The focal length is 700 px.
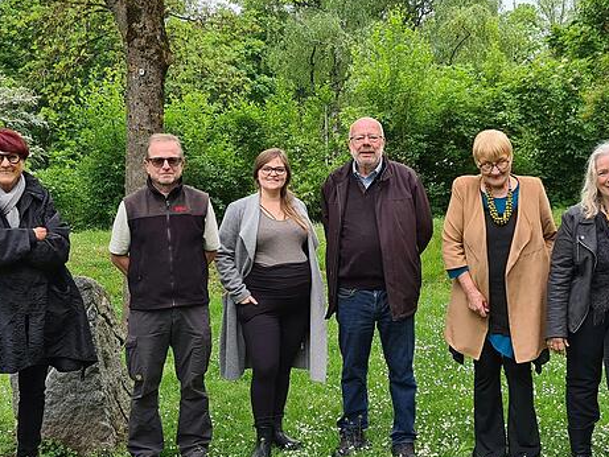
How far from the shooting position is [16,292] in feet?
16.3

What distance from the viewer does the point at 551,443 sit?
18.2ft

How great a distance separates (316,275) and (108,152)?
53.6ft

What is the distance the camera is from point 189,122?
828 inches

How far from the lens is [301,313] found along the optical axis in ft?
18.4

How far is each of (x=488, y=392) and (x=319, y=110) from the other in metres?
19.4

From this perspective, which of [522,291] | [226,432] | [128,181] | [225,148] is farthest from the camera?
[225,148]

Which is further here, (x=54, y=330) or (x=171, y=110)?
(x=171, y=110)

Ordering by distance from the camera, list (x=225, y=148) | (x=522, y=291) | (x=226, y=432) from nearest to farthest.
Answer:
(x=522, y=291), (x=226, y=432), (x=225, y=148)

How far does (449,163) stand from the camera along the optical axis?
2135 cm

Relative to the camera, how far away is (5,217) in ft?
16.6

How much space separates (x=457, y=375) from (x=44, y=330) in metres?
4.66

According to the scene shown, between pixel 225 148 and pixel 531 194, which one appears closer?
pixel 531 194

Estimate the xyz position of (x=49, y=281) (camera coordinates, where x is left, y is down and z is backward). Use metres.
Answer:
(1.81, 0.39, -5.17)

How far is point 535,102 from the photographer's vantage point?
20869mm

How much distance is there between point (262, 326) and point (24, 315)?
166 cm

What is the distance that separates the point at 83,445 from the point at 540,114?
18243 millimetres

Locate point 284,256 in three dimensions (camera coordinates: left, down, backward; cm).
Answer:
(15, 22, -546)

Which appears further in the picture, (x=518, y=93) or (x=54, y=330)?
(x=518, y=93)

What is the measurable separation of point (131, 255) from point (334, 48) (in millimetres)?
25164

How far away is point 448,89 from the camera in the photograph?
2112cm

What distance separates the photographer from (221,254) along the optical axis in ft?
17.9

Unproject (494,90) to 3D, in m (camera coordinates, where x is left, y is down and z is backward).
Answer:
(-5.92, -4.30, -21.43)
